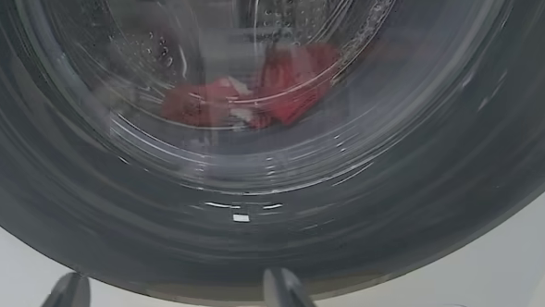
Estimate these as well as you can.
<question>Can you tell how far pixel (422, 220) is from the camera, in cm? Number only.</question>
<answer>33.4</answer>
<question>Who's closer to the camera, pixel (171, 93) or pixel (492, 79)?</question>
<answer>pixel (492, 79)</answer>
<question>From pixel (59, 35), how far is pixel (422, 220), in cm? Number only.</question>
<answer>27.2</answer>
